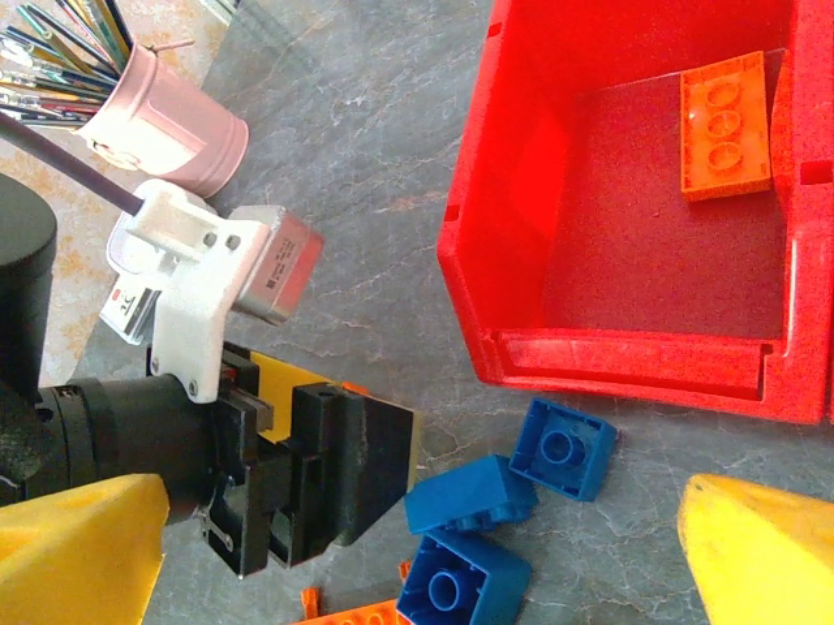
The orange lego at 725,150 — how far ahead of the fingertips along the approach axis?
About 15.4 centimeters.

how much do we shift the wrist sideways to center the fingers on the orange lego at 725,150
Right 12.8 centimeters.

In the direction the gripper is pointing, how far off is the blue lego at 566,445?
About 9.2 centimeters.

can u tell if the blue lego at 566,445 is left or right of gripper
Right.

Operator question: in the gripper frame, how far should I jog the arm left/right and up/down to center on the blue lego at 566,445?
Right 5.8 centimeters; down 6.7 centimeters.

